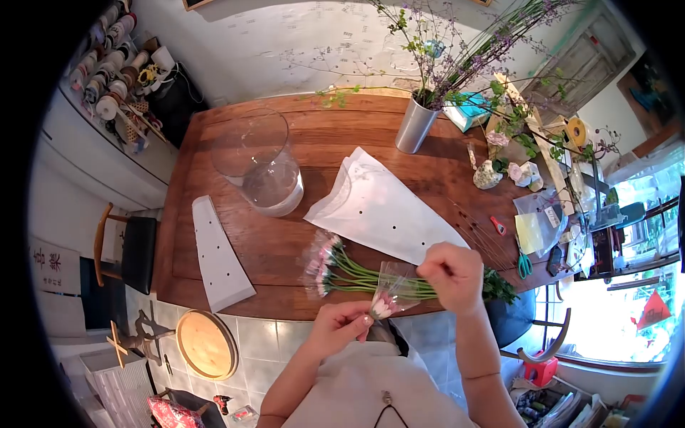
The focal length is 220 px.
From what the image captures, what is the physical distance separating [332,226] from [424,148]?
52.0cm

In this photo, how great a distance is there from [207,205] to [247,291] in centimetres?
34.6

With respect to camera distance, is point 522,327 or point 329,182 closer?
point 329,182

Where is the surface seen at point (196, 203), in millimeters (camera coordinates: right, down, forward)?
(-613, -79, 643)

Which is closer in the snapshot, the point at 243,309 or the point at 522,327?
the point at 243,309

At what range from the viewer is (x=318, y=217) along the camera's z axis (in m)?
0.61

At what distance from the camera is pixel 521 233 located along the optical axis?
0.71m

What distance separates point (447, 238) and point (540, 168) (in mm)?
577

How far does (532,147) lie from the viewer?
18.9cm

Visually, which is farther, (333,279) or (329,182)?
(329,182)

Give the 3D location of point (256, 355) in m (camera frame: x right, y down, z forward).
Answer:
(-0.753, 0.926, 1.229)

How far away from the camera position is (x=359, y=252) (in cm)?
66.7

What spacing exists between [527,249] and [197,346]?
218.5 cm

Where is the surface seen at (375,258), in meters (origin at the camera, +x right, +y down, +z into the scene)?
(0.039, 0.101, 0.654)

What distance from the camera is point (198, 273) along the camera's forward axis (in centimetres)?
58.7

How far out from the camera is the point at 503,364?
1115 millimetres

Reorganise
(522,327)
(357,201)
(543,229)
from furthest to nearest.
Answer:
(522,327)
(543,229)
(357,201)

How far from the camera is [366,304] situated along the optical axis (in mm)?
287

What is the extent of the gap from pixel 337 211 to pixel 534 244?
775 mm

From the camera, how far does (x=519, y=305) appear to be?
0.95 m

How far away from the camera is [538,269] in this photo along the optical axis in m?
0.69

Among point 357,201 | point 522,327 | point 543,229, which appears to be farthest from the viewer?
point 522,327

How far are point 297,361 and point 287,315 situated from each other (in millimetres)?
383
